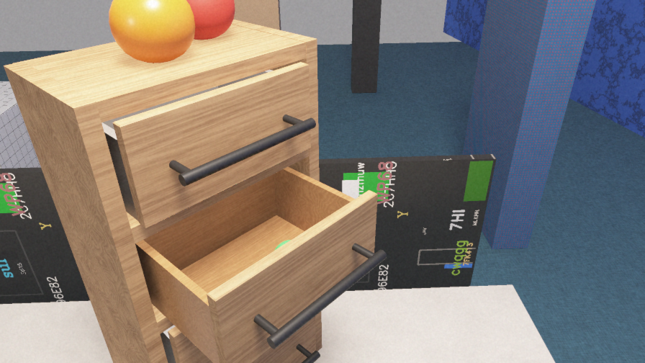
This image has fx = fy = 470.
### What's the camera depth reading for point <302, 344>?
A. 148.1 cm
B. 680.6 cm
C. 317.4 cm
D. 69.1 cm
D

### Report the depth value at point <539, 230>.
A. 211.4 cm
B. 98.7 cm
A

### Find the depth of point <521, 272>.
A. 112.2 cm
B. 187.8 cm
B

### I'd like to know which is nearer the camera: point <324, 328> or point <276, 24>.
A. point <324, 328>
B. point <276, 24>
A

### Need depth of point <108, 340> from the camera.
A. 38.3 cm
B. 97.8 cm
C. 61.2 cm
C

